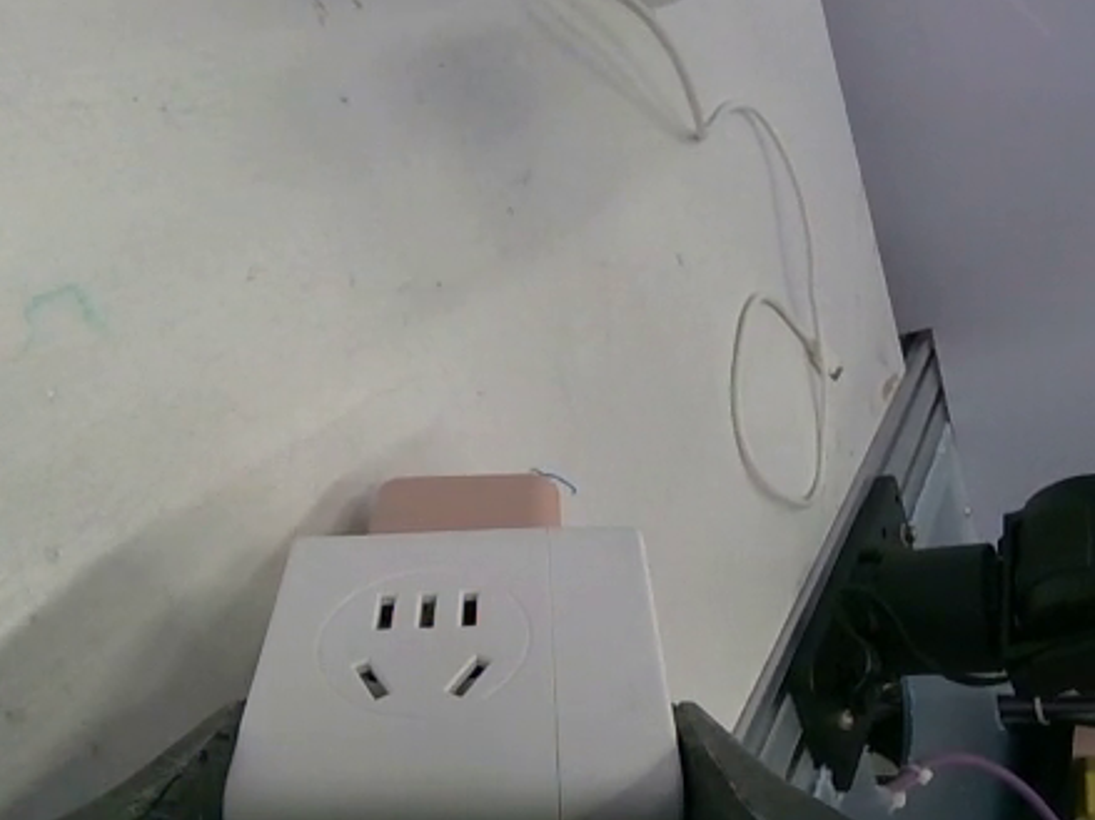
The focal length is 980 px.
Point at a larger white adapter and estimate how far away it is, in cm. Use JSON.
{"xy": [452, 801], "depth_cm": 12.0}
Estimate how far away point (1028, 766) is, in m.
0.817
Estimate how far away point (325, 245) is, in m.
0.217
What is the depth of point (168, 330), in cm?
18.1
